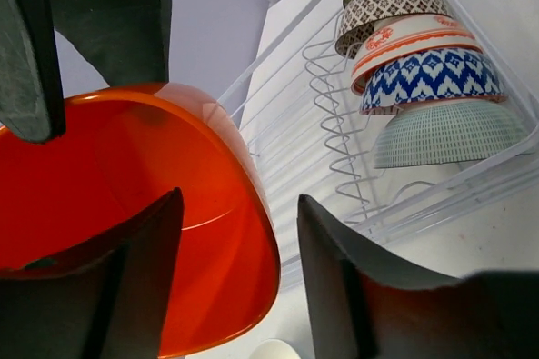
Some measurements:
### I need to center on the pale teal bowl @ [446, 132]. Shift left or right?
Right

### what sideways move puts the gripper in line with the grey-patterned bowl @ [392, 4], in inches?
5.0 inches to the right

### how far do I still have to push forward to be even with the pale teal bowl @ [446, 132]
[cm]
8.8 centimeters

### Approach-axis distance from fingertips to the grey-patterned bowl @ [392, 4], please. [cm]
22.8 centimeters

